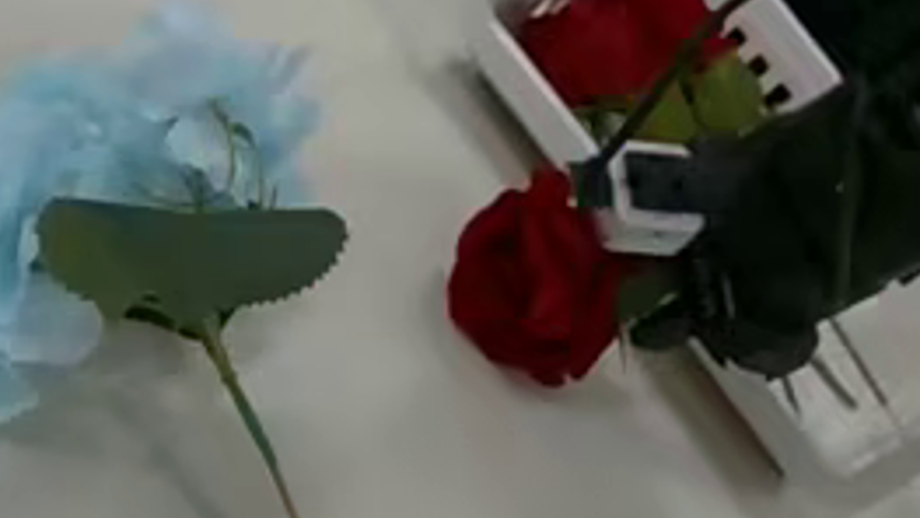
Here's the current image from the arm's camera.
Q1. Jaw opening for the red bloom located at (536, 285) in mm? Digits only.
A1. 74

